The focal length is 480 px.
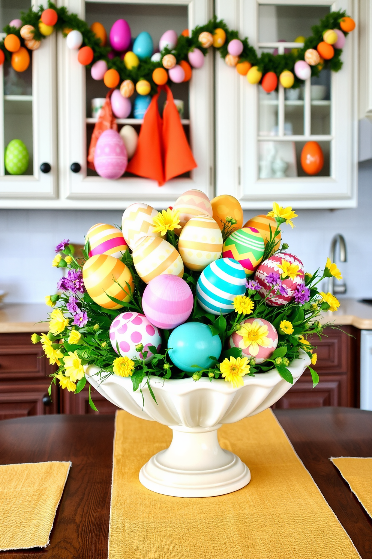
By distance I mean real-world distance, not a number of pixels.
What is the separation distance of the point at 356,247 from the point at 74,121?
147cm

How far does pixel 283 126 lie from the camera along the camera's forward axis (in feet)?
6.68

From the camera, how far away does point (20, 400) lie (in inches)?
71.4

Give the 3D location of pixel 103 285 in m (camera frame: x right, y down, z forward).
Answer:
(-0.11, 0.01, 0.63)

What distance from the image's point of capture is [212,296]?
2.01ft

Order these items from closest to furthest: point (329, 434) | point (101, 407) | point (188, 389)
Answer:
point (188, 389) → point (329, 434) → point (101, 407)

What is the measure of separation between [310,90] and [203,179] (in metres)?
0.60

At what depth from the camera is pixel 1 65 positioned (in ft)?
6.29

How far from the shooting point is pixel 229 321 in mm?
652

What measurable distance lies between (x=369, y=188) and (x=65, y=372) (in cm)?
216

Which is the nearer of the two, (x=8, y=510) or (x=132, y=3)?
(x=8, y=510)

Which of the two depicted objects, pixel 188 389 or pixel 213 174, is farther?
pixel 213 174

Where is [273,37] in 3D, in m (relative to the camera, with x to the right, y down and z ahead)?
(0.37, -1.02, 2.03)

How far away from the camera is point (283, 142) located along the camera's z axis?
2049mm

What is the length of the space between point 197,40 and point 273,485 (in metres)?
1.76

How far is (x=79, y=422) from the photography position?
0.95 meters

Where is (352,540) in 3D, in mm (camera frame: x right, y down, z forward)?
(188, 296, 546)

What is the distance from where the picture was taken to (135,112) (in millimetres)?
1982

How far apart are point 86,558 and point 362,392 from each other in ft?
5.17

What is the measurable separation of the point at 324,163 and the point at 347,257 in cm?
57

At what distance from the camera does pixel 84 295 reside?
0.68 metres

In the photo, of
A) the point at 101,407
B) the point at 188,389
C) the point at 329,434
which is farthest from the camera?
the point at 101,407
